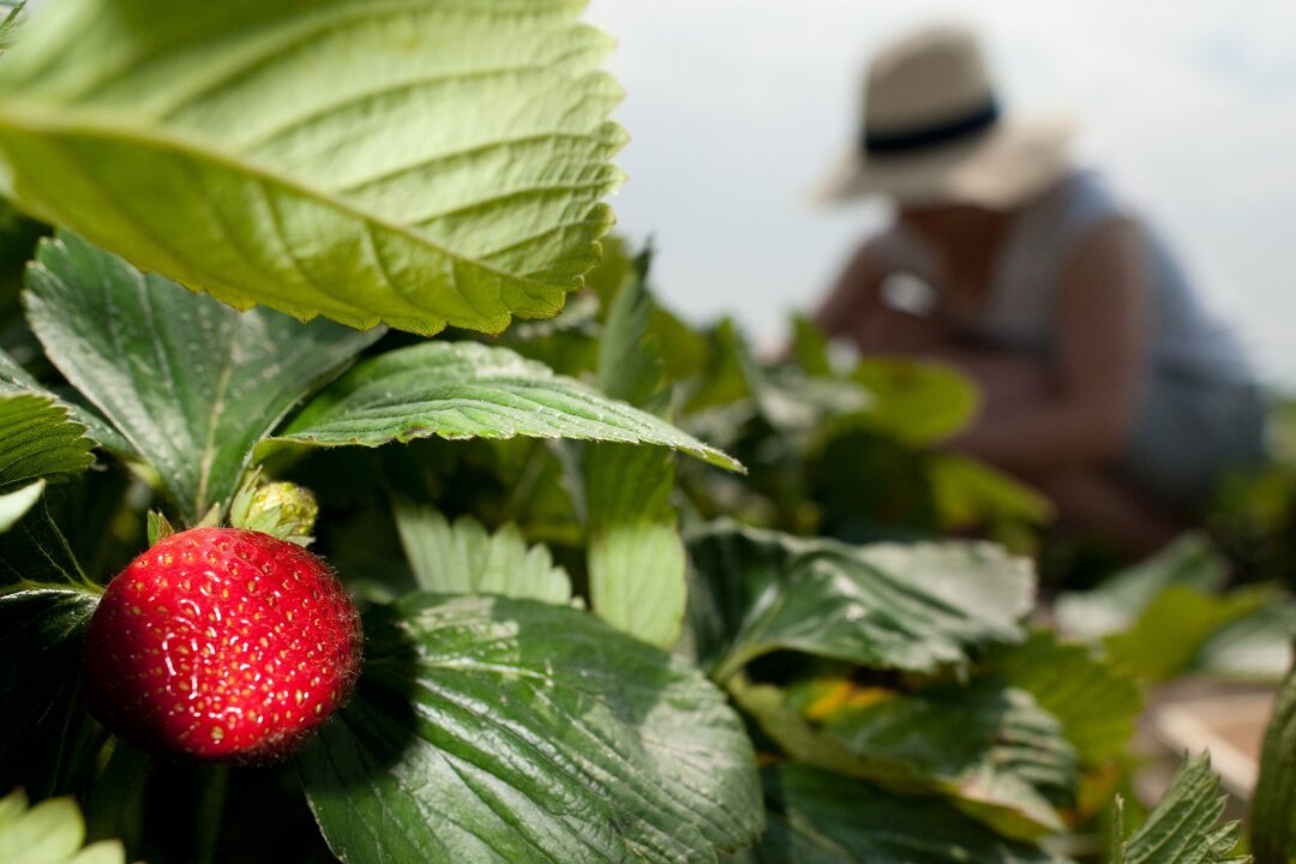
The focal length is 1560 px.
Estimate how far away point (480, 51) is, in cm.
79.5
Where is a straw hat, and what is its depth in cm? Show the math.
Location: (945, 131)
Endpoints: (864, 111), (1067, 165)
Size in pixels = √((1067 − 864)² + (165 − 111)²) = 210 px
Physical size ≈ 28.3 cm
Distance = focal length × physical size ÷ size in pixels = 1560 × 28.3 ÷ 210 = 210.2 cm
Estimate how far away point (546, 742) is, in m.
0.841
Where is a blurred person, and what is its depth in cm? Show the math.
Location: (1037, 303)
Endpoints: (865, 77), (1197, 508)
Size in pixels = √((1197 − 865)² + (508 − 77)²) = 544 px
Physical size ≈ 74.2 cm
Distance = focal length × physical size ÷ size in pixels = 1560 × 74.2 ÷ 544 = 212.8 cm
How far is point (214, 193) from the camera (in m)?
0.784
